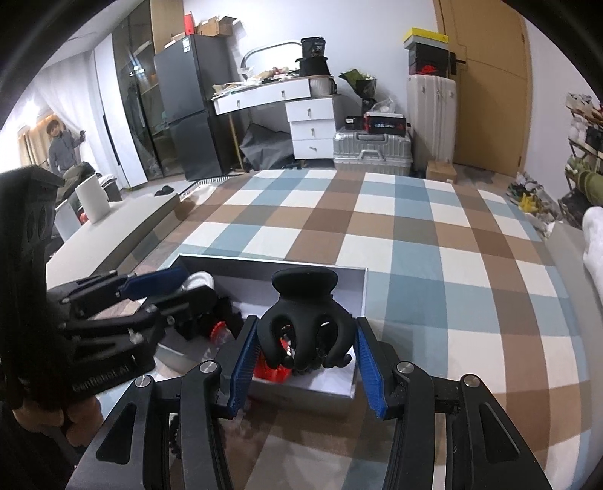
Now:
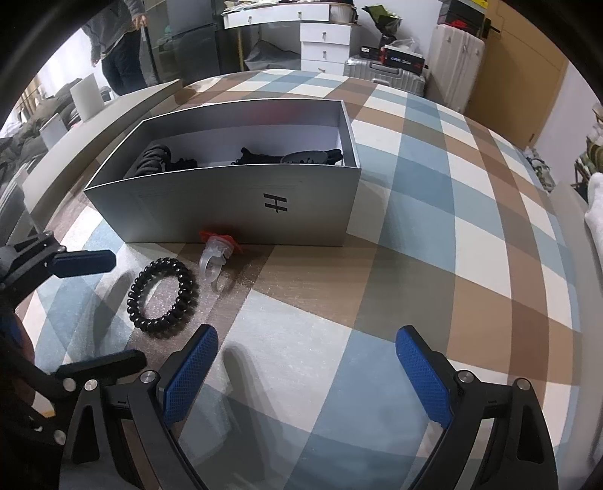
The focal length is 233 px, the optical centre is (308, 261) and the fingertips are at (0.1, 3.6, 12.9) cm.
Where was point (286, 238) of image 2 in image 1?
[292, 404]
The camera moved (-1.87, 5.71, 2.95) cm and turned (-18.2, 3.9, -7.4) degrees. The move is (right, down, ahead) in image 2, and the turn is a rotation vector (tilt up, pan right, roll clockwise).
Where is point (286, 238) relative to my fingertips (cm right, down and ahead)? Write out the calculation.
Same point in image 1: (292, 404)
Lens distortion: too large to triangulate
Estimated depth ≈ 14.7 cm
Right of the camera = (x - centre x) * depth / focal length = (286 - 308) * 14.7 / 233 = -1.4 cm
Down from the camera = (y - centre y) * depth / focal length = (238 - 261) * 14.7 / 233 = -1.5 cm
Offset = (right, down, depth) - fingertips = (-1.4, -1.5, 14.7) - (0.1, 3.6, 12.9) = (-1.5, -5.1, 1.8) cm
Would closing now pinch that exact spot? no
